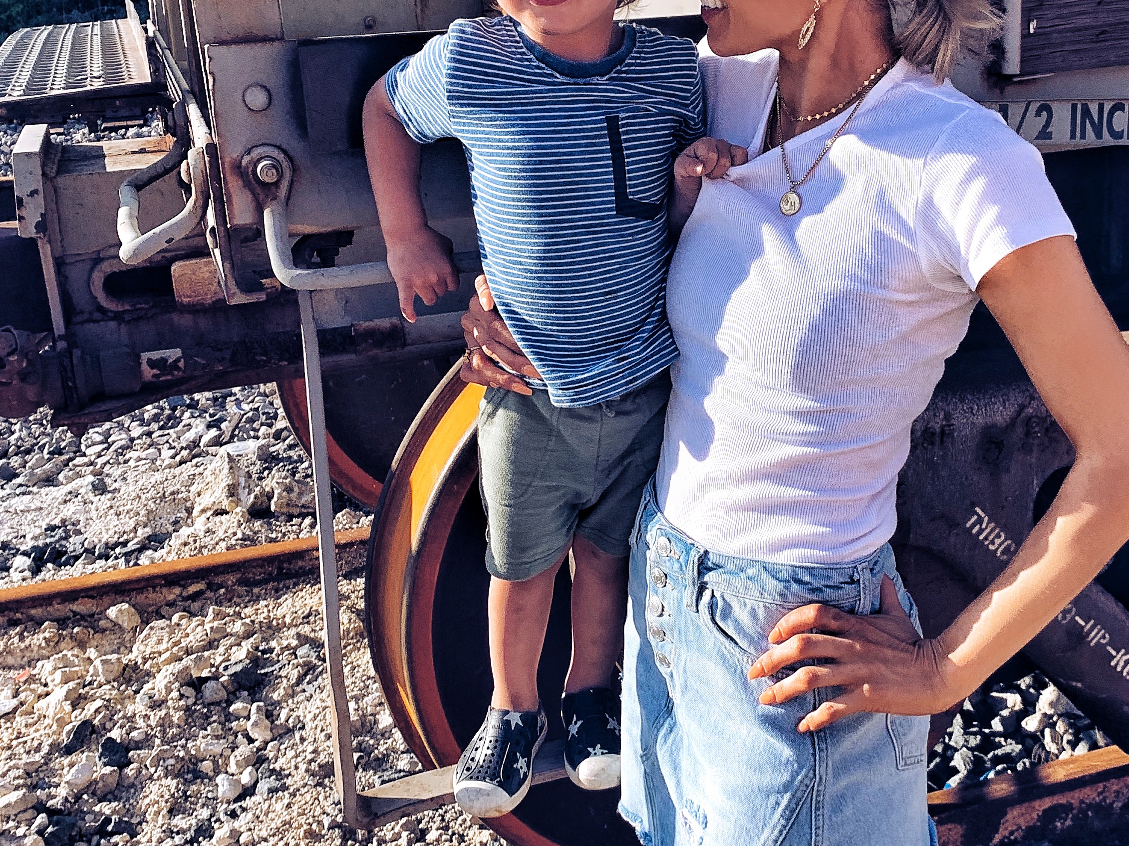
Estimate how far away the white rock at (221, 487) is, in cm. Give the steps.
Edge pixels: (225, 449), (225, 513)
Real size ≈ 22.9 cm
Size in the image = 513 − 449 = 64 px
Focal length ≈ 1460 px
Depth = focal length × real size / size in the image = 1460 × 22.9 / 64 = 522.4 cm
